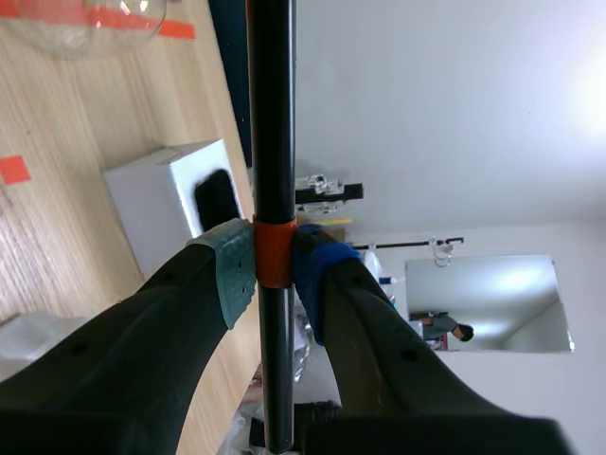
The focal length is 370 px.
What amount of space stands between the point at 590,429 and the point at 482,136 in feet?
5.367

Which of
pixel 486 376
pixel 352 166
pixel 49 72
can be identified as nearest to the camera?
pixel 49 72

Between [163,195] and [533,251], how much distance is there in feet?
8.333

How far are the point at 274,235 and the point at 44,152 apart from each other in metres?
0.278

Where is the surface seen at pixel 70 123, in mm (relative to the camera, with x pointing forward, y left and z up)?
(320, 208, 89)

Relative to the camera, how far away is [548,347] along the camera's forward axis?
2191 mm

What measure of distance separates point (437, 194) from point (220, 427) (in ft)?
6.230

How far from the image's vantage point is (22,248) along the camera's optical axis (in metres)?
0.273

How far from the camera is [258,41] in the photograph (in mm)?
90

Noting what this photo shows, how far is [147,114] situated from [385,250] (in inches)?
91.78

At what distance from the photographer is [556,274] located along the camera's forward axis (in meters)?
2.250

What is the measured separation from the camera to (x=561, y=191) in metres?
1.984

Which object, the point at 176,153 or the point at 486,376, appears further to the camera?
the point at 486,376

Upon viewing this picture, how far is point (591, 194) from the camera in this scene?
1.998 metres

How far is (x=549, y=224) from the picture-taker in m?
2.316

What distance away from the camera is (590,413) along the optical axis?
1.940 m

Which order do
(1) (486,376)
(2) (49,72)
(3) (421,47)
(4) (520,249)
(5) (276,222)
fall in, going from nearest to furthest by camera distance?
1. (5) (276,222)
2. (2) (49,72)
3. (3) (421,47)
4. (1) (486,376)
5. (4) (520,249)

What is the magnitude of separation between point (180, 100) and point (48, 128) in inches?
7.94

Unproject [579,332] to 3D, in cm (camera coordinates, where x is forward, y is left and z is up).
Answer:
(211.0, -155.9, -61.6)

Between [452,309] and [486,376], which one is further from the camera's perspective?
[452,309]

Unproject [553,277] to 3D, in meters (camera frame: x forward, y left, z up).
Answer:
(2.292, -1.530, -0.324)

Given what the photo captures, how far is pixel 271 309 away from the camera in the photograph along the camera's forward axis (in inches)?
4.93

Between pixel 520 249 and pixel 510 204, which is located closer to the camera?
pixel 510 204
